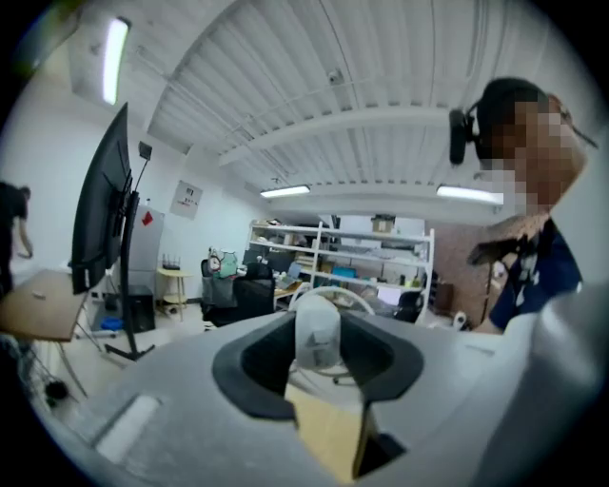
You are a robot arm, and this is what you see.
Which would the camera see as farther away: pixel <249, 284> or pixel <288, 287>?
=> pixel <288, 287>
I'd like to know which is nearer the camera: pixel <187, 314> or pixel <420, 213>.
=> pixel <187, 314>
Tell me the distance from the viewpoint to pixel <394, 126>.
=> 1.26 meters
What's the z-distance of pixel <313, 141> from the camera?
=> 1.82 meters
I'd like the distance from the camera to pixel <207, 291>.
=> 1.34 meters
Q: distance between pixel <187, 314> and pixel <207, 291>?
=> 1.12 meters
